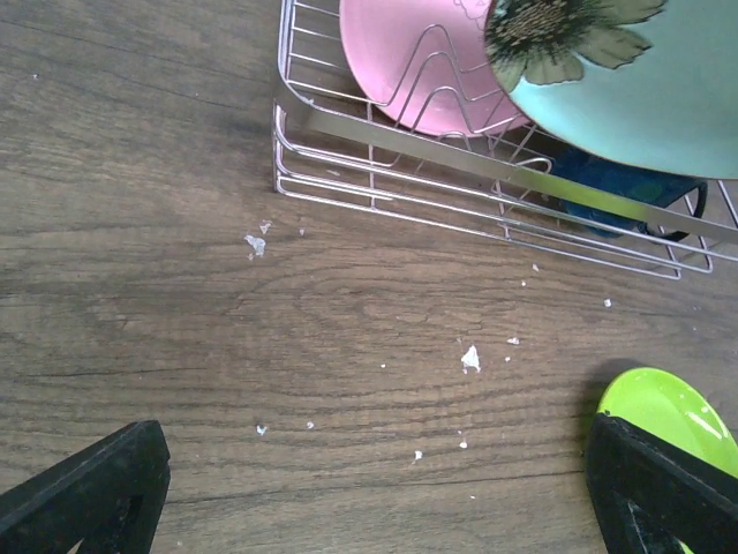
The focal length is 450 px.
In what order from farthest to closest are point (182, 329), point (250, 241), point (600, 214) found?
point (600, 214), point (250, 241), point (182, 329)

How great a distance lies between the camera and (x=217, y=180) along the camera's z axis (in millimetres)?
296

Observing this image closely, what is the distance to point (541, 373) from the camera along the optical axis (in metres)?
0.332

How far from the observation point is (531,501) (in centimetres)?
28.6

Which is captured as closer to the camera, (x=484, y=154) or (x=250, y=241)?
(x=250, y=241)

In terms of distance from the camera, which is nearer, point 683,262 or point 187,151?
point 187,151

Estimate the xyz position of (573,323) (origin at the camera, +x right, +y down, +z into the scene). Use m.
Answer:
(0.163, 0.035, 0.366)

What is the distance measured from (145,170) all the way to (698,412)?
0.445m

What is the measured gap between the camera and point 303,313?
0.922 feet

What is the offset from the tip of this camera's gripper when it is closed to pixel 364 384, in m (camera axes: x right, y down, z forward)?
(-0.006, 0.029, 0.181)

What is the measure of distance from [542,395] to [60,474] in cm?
31.1

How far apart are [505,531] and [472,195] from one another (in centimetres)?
24.5

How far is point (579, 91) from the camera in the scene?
0.803 feet

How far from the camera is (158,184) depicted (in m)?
0.280

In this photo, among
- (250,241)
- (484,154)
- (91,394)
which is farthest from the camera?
(484,154)

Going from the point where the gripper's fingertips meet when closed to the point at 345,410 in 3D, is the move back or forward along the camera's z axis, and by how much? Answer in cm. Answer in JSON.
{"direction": "forward", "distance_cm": 17.0}

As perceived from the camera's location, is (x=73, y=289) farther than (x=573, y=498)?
No

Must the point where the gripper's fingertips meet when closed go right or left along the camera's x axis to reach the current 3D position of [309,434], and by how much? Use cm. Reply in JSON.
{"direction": "left", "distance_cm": 3.6}

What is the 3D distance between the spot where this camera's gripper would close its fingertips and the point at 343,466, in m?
0.172

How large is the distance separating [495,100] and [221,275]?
0.252 m

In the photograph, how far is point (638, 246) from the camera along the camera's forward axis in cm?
44.3

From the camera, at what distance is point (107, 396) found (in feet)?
0.730

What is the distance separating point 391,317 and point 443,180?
139 millimetres

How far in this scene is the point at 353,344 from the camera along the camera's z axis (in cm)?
28.5

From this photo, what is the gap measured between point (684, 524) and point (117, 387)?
0.238 metres

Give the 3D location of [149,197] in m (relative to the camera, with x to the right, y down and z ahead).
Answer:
(-0.137, -0.050, 0.273)

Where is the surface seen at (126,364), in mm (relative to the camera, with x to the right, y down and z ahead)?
(-128, 43, 231)
